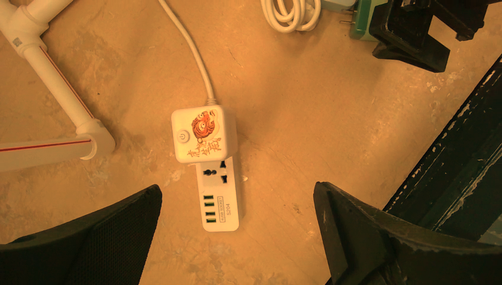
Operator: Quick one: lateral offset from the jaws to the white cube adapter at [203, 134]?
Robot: 1.7 inches left, roughly.
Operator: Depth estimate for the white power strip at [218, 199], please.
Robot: Close to 12.8 inches.
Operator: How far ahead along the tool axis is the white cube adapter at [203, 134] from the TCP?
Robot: 3.8 inches forward.
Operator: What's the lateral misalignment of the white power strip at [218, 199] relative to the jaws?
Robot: It's 1.5 inches left.
